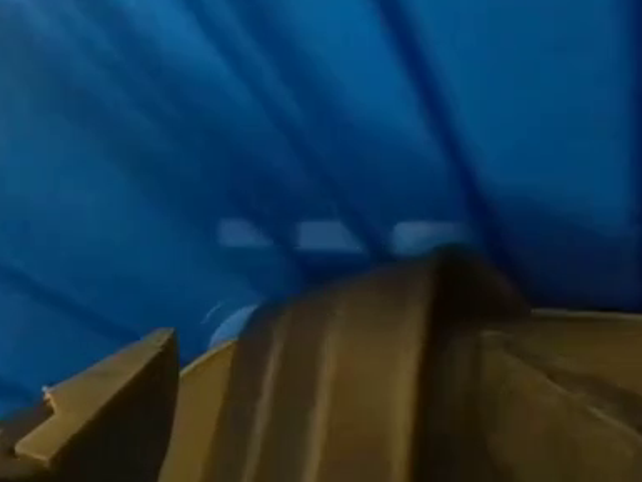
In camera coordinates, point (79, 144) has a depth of 13.7 centimetres.
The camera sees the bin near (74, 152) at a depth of 13.8 centimetres.
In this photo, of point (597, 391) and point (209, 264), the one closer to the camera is point (597, 391).
